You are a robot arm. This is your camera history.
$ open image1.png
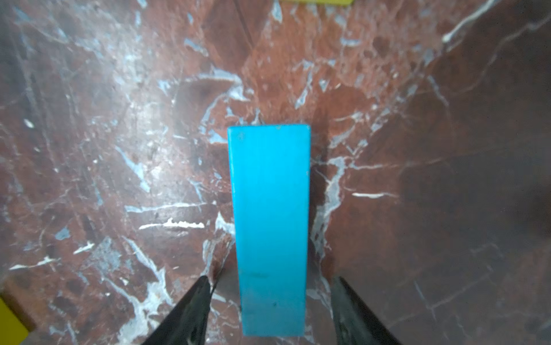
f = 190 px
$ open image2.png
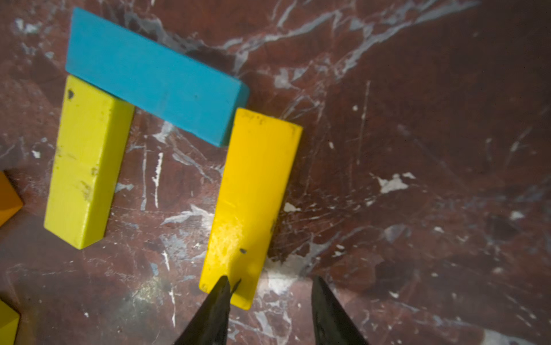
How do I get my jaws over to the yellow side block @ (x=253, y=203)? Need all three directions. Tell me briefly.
0.008m left, 0.036m up and 0.013m forward in the hand's frame.

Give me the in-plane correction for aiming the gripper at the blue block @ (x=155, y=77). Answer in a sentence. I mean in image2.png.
It needs 0.054m left and 0.085m up.

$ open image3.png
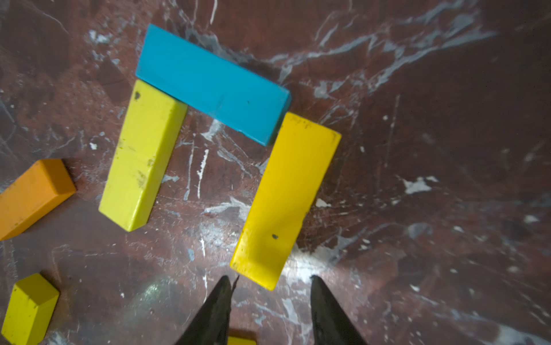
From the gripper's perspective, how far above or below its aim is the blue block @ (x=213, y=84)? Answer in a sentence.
Moving 0.081m up aligns it.

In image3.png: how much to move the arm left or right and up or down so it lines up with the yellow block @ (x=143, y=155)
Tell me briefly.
Roughly 0.080m left and 0.043m up.

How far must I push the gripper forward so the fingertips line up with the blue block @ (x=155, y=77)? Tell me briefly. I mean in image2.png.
Roughly 0.036m ahead of the tips.

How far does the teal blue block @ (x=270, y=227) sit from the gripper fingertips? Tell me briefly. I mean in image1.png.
Something like 0.037m.

